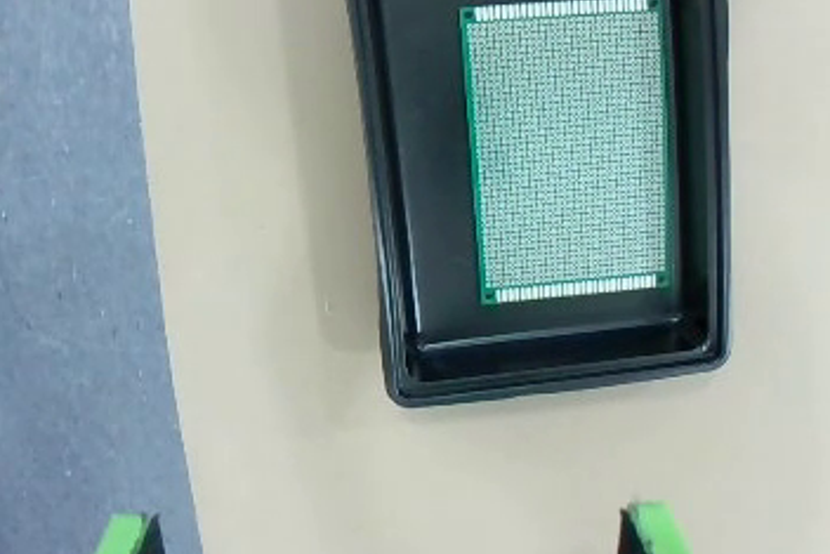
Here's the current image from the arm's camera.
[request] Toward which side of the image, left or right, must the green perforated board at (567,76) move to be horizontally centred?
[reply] left
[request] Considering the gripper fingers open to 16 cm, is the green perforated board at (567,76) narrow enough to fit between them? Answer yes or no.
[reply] Yes
